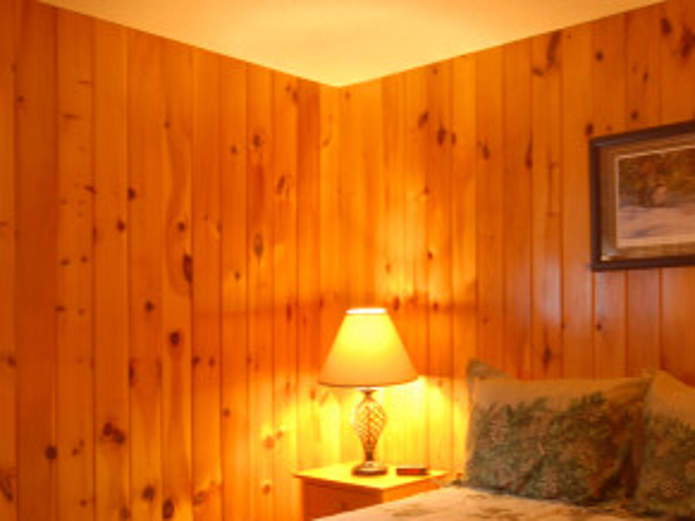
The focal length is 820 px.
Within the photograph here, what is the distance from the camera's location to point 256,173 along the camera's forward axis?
363 cm

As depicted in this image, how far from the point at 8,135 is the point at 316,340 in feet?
4.98

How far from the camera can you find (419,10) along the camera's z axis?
3.00m

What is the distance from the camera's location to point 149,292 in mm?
3256

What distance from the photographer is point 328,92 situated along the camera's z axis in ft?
12.9

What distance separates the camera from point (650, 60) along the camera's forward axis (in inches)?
112

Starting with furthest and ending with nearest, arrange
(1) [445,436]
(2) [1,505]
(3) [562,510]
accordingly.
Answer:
(1) [445,436] → (2) [1,505] → (3) [562,510]

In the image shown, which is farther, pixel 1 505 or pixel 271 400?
pixel 271 400

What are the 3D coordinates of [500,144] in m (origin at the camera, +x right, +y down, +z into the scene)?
(0.64, -0.46, 3.30)

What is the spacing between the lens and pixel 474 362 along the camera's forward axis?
119 inches

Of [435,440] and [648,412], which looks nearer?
[648,412]

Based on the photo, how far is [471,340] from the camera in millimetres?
3342

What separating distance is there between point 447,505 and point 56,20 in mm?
2151

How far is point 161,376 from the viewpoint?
10.7 ft

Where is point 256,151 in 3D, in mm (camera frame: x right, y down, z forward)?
(-359, -448, 3644)

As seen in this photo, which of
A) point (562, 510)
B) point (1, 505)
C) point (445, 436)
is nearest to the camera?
point (562, 510)

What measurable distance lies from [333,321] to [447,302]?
2.11ft

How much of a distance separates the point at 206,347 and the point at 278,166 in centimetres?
87

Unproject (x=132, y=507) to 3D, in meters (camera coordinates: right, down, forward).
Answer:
(-0.78, 0.94, 3.12)

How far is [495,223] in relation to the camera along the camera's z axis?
3294 mm

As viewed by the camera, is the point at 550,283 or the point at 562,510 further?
the point at 550,283

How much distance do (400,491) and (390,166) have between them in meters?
1.48

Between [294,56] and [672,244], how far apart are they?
1.74 meters
